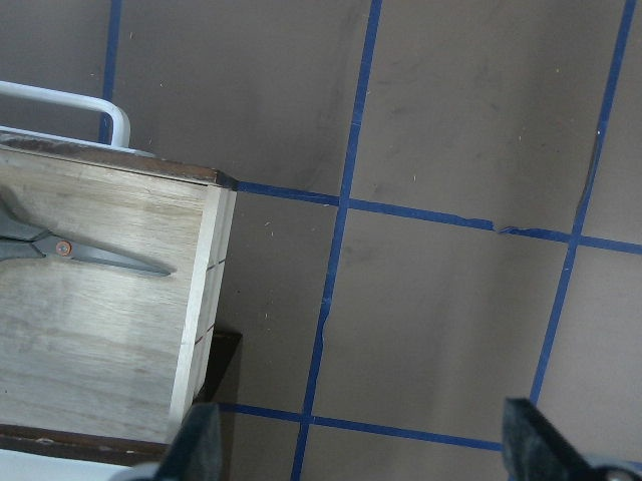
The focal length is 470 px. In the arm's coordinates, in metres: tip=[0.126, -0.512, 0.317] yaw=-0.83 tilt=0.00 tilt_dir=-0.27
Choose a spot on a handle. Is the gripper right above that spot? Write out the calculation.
Handle: at (18, 90)
Spot straight below the gripper: (336, 267)
Error right in the image ≈ -0.216 m
Error up in the image ≈ 0.150 m
Image right, in the arm's axes = (cos(yaw), sin(yaw)) = (cos(-0.83), sin(-0.83)) = (0.675, -0.738)
Image up, in the arm's axes = (-sin(yaw), cos(yaw)) = (0.738, 0.675)
Move = error right · image right + error up · image up = -0.216 · (0.675, -0.738) + 0.150 · (0.738, 0.675) = (-0.035, 0.261) m
New position = tip + move = (0.126, -0.512) + (-0.035, 0.261) = (0.091, -0.251) m
Distance to move = √((-0.035)² + 0.261²) = 0.263 m
Lined up (within 0.02 m)? 0.263 ≥ 0.02, so no
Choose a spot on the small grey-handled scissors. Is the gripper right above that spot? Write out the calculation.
Small grey-handled scissors: at (23, 241)
Spot straight below the gripper: (336, 267)
Error right in the image ≈ -0.238 m
Error up in the image ≈ 0.045 m
Image right, in the arm's axes = (cos(yaw), sin(yaw)) = (cos(-0.83), sin(-0.83)) = (0.675, -0.738)
Image up, in the arm's axes = (-sin(yaw), cos(yaw)) = (0.738, 0.675)
Move = error right · image right + error up · image up = -0.238 · (0.675, -0.738) + 0.045 · (0.738, 0.675) = (-0.127, 0.206) m
New position = tip + move = (0.126, -0.512) + (-0.127, 0.206) = (-0.001, -0.306) m
Distance to move = √((-0.127)² + 0.206²) = 0.242 m
Lined up (within 0.02 m)? 0.242 ≥ 0.02, so no
